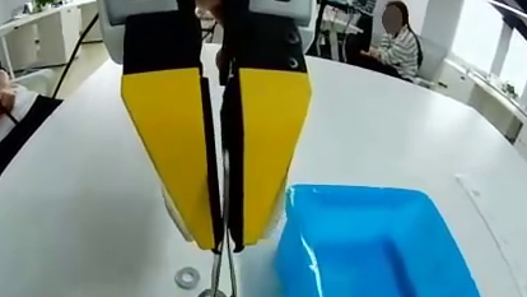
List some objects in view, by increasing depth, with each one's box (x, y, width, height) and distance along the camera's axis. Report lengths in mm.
1. metal washer: [174, 266, 26, 23], 163 mm
2. white cabinet: [36, 6, 45, 62], 2284 mm
3. white cabinet: [1, 25, 37, 46], 2304 mm
4. white cabinet: [80, 1, 23, 42], 2805 mm

